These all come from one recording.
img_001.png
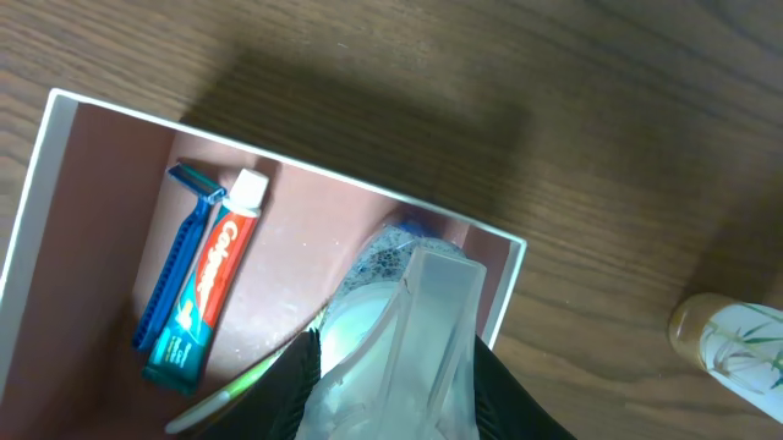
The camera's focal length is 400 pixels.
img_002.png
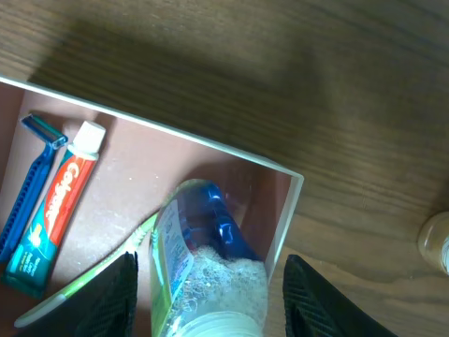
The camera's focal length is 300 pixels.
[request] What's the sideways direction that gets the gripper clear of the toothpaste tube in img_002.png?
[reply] right
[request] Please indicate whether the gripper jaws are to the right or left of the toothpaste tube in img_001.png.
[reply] right
